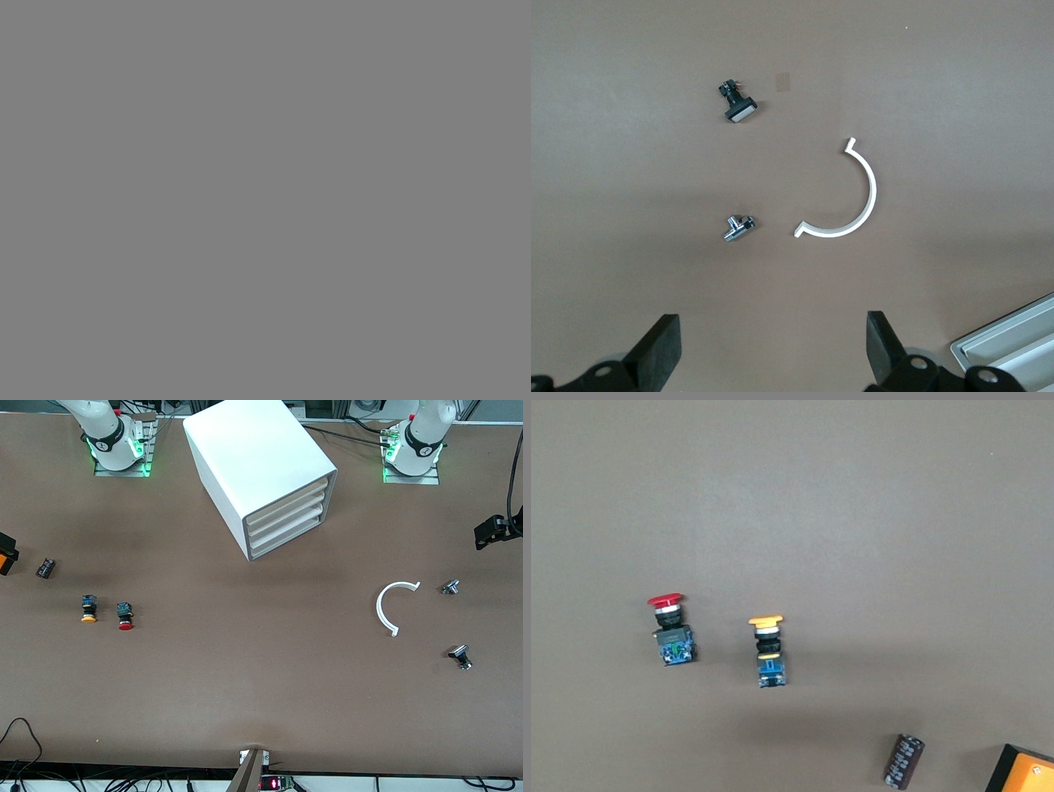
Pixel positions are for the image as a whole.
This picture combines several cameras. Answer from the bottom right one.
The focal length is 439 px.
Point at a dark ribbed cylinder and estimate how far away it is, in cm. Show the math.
Location: (905, 761)
Edges: (892, 786), (913, 736)
Apparent size = √((913 − 892)² + (786 − 736)²) = 54 px
Real size ≈ 6.6 cm
Distance from the camera = focal length × real size / apparent size = 439 × 6.6 / 54 = 53.7 cm
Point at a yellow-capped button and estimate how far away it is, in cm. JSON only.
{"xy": [768, 651], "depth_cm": 49.5}
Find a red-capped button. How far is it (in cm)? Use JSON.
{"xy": [669, 629], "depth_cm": 49.4}
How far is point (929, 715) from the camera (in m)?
0.54
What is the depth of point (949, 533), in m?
0.50
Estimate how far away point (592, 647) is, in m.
0.52
